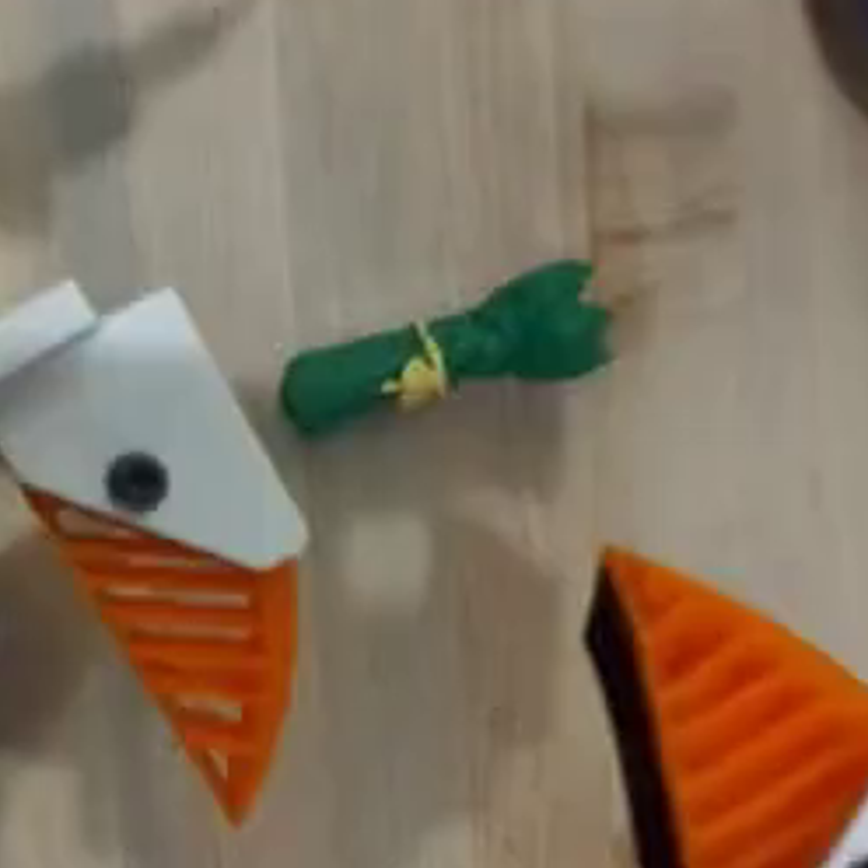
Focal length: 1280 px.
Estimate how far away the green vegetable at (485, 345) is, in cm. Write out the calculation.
True span ~ 9.9 cm
Opposite edges: (285, 412), (604, 306)
Apparent span = sqrt((604 - 285)**2 + (412 - 306)**2) = 336 px
Depth = focal length * true span / apparent span = 1280 * 9.9 / 336 = 37.7 cm
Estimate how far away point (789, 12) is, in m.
0.389
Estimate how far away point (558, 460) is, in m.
0.403
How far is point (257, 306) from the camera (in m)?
0.392
